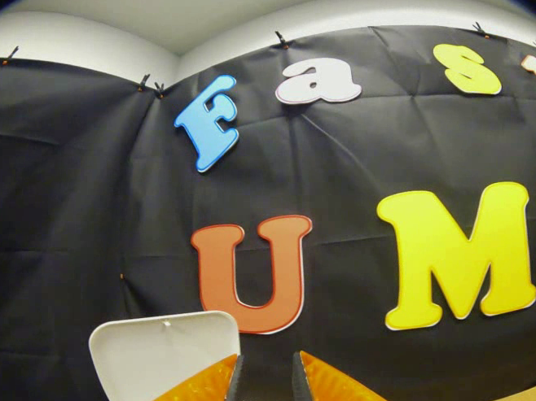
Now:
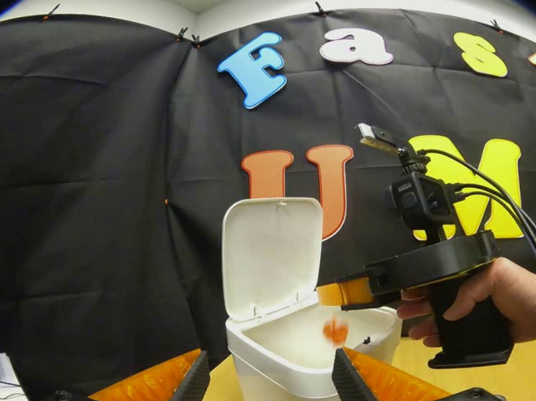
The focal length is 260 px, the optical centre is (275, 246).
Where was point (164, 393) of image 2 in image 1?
on the gripper
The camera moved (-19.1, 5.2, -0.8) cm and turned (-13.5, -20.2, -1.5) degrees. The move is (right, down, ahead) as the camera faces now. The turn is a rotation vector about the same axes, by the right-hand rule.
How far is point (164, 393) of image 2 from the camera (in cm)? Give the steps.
In image 1: it moves with the camera, so can't triangulate
Depth ≈ 9.0 cm
